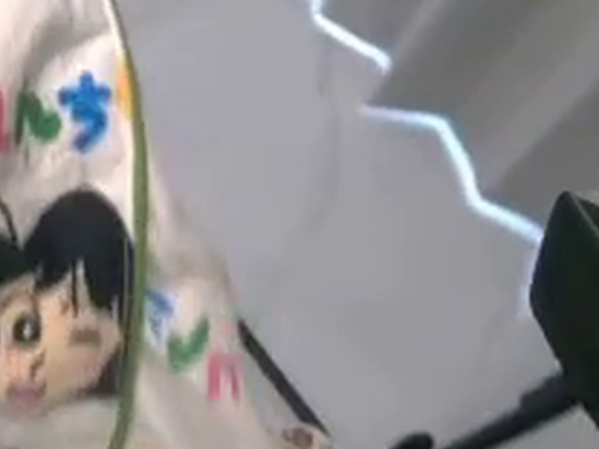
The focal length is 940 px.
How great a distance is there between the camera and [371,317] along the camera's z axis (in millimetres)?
1394

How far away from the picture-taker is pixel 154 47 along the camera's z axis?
1486mm

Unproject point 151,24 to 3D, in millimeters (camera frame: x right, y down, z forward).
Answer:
(-242, -324, 1508)

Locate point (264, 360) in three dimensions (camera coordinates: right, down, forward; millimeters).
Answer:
(-51, 186, 1282)

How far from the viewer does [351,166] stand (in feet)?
4.983

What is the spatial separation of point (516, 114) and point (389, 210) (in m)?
0.233

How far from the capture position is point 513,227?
1.569 meters

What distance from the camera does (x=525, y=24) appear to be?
141.4 centimetres

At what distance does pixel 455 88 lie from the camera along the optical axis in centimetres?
154.4

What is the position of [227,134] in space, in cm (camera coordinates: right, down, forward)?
(-11.6, -13.8, 145.6)

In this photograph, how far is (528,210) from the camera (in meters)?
1.540

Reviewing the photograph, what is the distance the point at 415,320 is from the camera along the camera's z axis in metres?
1.420

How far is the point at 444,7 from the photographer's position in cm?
147.8
